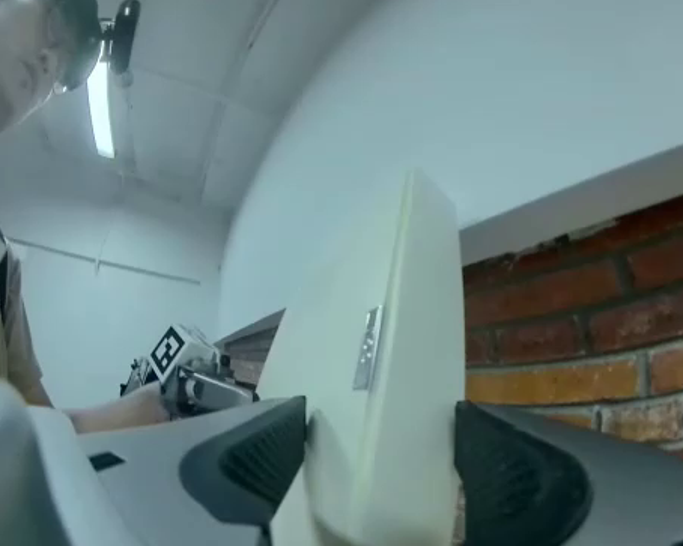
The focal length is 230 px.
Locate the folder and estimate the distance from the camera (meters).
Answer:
[381, 397], 0.073 meters

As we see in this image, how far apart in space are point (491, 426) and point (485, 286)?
0.286m

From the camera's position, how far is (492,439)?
0.179 ft

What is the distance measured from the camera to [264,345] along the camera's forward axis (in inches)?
42.93

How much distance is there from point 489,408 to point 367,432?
1.83 inches

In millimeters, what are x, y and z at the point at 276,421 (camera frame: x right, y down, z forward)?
(-26, 54, 74)

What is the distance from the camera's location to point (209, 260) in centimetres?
247.1

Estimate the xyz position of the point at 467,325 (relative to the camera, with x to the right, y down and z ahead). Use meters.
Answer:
(0.187, 0.079, 0.302)

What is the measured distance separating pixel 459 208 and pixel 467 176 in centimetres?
3.8

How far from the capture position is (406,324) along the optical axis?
0.300 ft

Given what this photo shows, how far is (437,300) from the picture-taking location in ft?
0.332

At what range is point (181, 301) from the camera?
221.0cm

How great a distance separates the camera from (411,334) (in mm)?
90

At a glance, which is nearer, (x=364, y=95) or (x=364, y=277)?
(x=364, y=277)

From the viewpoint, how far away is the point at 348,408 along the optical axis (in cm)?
8.1

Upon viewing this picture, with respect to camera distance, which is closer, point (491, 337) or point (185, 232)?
point (491, 337)

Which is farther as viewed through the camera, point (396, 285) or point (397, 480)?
point (396, 285)

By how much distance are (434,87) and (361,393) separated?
0.424 metres
